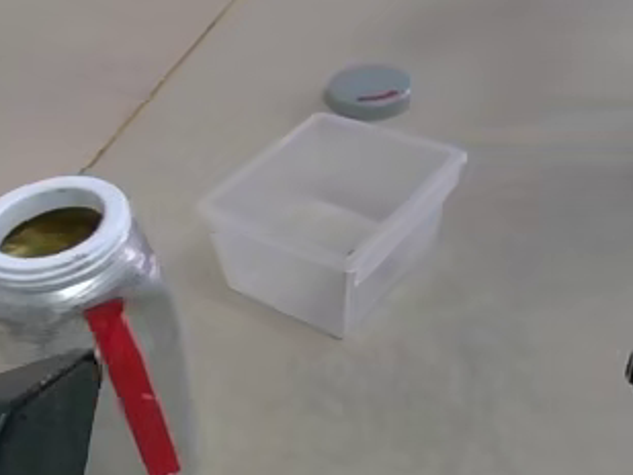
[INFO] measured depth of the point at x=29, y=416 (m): 0.076
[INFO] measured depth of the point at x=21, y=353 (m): 0.222
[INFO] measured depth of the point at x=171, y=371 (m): 0.247
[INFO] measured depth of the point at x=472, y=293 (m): 0.338
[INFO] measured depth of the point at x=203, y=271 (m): 0.360
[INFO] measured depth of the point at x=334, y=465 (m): 0.273
